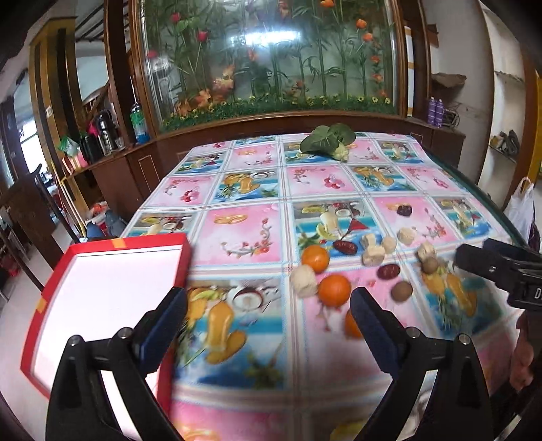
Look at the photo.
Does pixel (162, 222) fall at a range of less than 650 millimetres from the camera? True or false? True.
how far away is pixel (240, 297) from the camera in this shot Around 21.7 centimetres.
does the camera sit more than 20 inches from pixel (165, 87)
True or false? True.
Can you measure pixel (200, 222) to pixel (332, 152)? Around 34.7 centimetres.
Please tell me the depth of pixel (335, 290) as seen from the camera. Around 18.4 centimetres.
